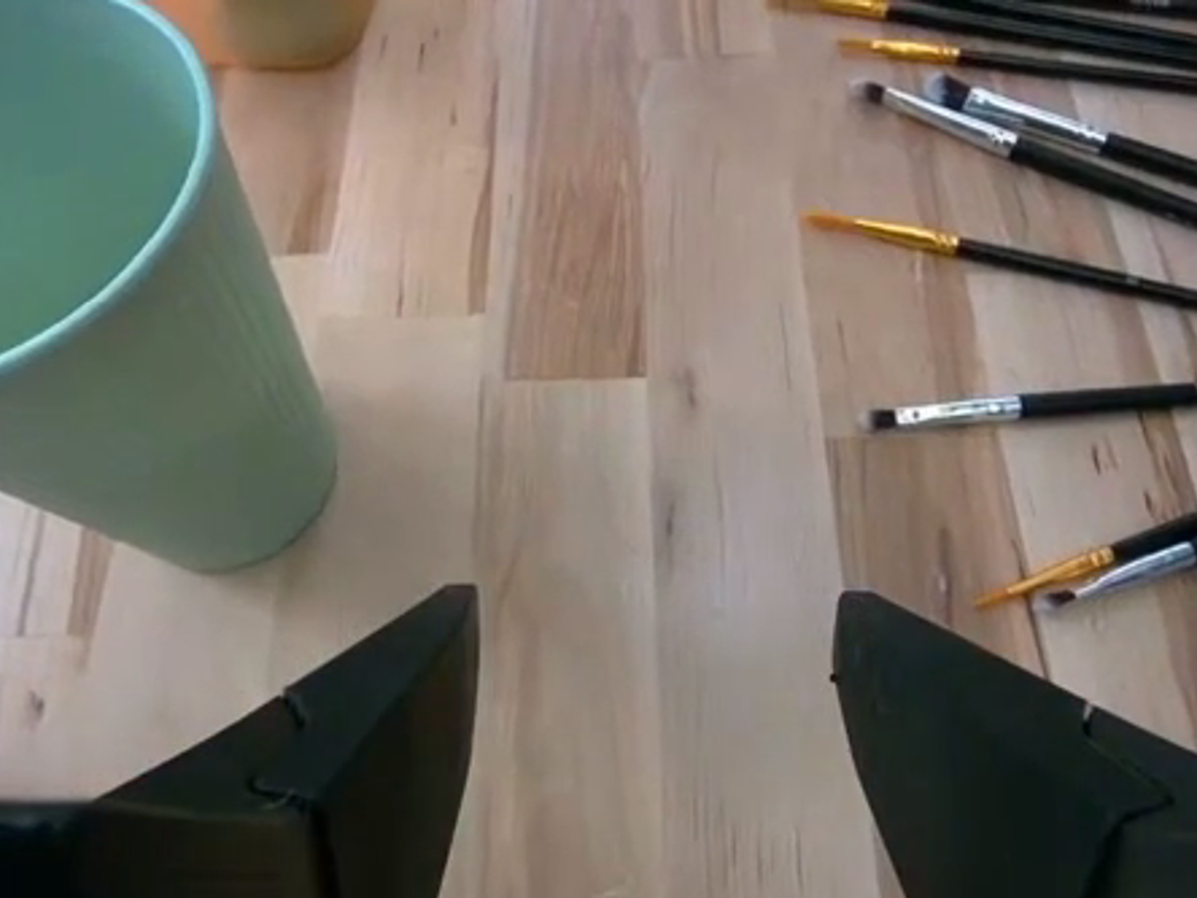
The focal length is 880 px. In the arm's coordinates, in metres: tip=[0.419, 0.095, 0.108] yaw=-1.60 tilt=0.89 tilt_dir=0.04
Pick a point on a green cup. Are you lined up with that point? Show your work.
Green cup: pixel (17, 271)
Spot straight below the gripper: (673, 797)
Gap right in the picture ≈ -0.129 m
Gap up in the picture ≈ 0.091 m
Picture right, in the arm's axes = (cos(yaw), sin(yaw)) = (cos(-1.60), sin(-1.60)) = (-0.029, -1.000)
Picture up, in the arm's axes = (-sin(yaw), cos(yaw)) = (1.000, -0.029)
Move = gap right × picture right + gap up × picture up = -0.129 × (-0.029, -1.000) + 0.091 × (1.000, -0.029) = (0.095, 0.126) m
Target = tip + move = (0.419, 0.095) + (0.095, 0.126) = (0.514, 0.221) m
Distance to move = √(0.095² + 0.126²) = 0.158 m
Lined up (within 0.02 m)? 0.158 ≥ 0.02, so no
